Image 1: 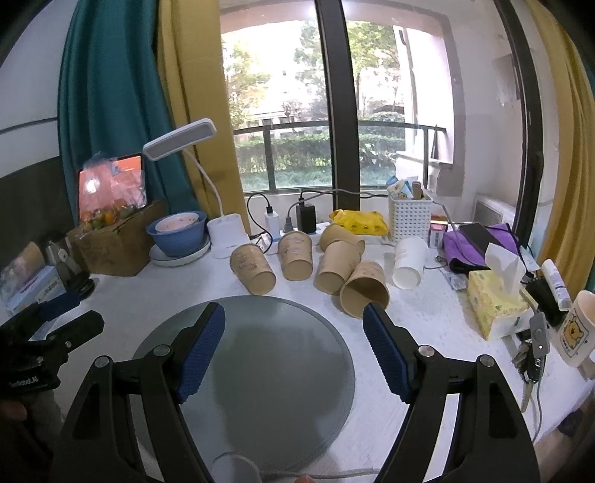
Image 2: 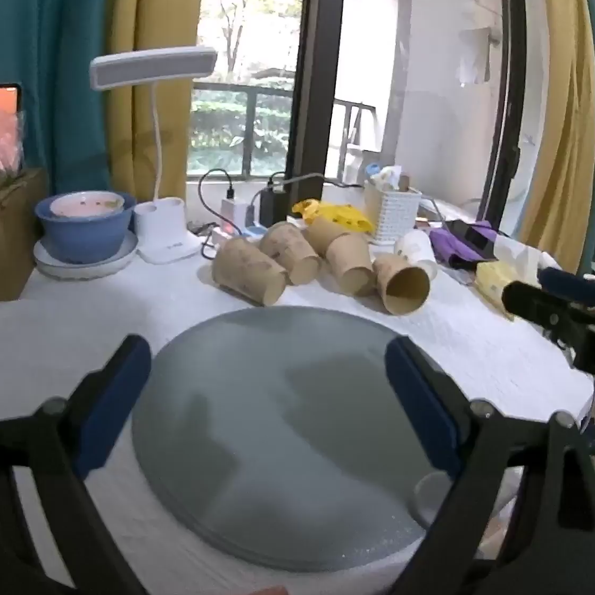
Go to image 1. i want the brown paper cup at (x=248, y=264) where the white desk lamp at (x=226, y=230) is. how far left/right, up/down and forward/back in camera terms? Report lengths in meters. 0.091 left, 0.068 up and 0.163 forward
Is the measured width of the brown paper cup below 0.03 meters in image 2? No
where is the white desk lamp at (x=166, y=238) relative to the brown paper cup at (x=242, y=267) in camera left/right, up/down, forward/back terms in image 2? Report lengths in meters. 0.135 left, 0.041 up and 0.116 forward
